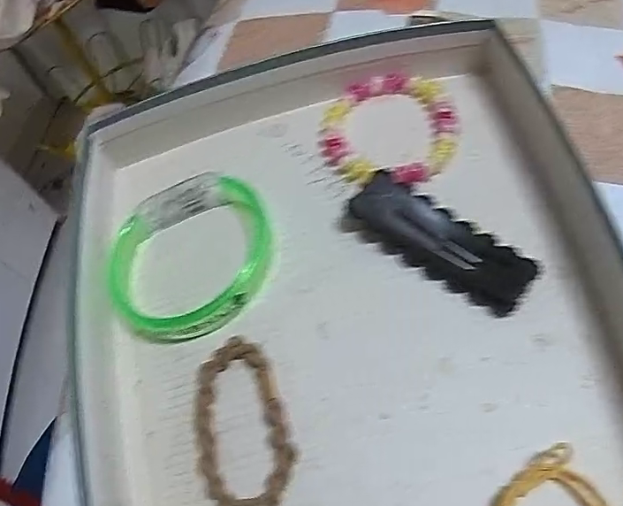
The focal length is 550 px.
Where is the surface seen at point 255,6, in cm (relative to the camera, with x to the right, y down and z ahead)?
(-4.4, -17.2, 35.1)

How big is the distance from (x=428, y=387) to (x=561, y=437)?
0.05 m

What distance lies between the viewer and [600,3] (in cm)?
30.3

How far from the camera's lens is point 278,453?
190mm

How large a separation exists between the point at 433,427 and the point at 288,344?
65 millimetres

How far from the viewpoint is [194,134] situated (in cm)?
28.2

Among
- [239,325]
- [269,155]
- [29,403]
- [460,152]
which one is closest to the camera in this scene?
[239,325]

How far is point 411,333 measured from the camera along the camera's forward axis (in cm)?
20.3

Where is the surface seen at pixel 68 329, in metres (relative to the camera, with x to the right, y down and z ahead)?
(-0.099, 0.025, 0.206)

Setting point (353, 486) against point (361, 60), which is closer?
point (353, 486)

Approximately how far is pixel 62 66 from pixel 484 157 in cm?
117.0

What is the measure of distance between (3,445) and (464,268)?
967 mm

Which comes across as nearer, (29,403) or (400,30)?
(400,30)

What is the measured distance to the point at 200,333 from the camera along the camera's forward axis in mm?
221

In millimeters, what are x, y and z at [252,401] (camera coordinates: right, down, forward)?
(-23, 55, 203)

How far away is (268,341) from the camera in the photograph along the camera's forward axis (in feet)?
0.70

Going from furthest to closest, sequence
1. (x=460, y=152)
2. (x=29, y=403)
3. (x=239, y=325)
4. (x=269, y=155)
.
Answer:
(x=29, y=403) → (x=269, y=155) → (x=460, y=152) → (x=239, y=325)

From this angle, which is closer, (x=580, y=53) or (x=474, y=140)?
(x=474, y=140)

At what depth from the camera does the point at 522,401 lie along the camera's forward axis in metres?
0.18

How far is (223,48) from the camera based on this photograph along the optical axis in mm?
331

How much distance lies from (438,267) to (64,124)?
1.32m

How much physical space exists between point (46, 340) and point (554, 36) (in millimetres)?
961

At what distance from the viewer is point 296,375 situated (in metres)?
0.20
